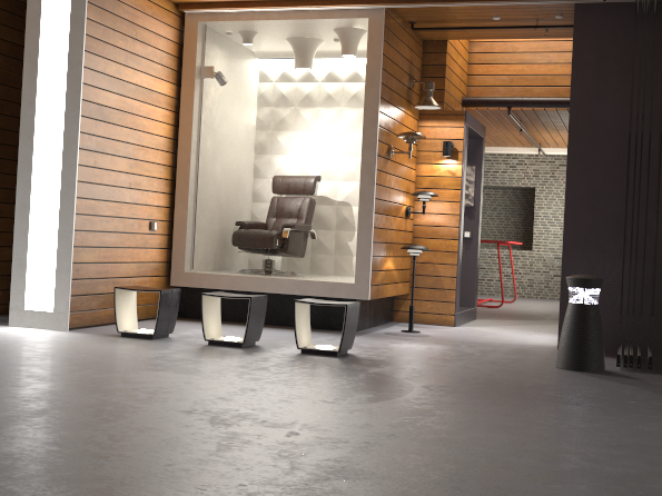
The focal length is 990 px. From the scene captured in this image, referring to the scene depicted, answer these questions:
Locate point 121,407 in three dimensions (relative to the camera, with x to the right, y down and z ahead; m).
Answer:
(-1.00, 0.76, 4.68)

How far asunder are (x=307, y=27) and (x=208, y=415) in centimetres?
579

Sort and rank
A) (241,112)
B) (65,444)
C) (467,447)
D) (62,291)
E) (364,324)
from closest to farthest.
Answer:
1. (65,444)
2. (467,447)
3. (62,291)
4. (364,324)
5. (241,112)

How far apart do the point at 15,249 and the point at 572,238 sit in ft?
15.6

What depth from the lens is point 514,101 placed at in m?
11.4

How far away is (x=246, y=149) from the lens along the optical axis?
1093 cm

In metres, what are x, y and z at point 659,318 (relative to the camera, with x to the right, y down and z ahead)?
(2.78, 0.60, 8.44)

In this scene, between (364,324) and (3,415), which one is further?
(364,324)

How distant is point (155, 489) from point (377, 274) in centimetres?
618

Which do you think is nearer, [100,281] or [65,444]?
[65,444]

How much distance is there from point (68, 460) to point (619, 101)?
639 cm

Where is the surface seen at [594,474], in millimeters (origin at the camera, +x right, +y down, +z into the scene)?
(1016, 872, 3848)

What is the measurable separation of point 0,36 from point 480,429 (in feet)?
20.3

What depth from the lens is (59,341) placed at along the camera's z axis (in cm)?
718

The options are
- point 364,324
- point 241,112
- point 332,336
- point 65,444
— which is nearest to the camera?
point 65,444

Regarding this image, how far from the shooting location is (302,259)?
10986 millimetres

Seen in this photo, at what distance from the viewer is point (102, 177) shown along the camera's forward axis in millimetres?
8357

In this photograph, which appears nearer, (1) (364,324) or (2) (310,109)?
(1) (364,324)

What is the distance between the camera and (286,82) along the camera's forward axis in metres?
11.1

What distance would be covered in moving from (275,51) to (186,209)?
237cm

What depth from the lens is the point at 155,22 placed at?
910cm

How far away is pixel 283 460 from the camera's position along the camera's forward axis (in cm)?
376

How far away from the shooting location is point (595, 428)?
485 centimetres
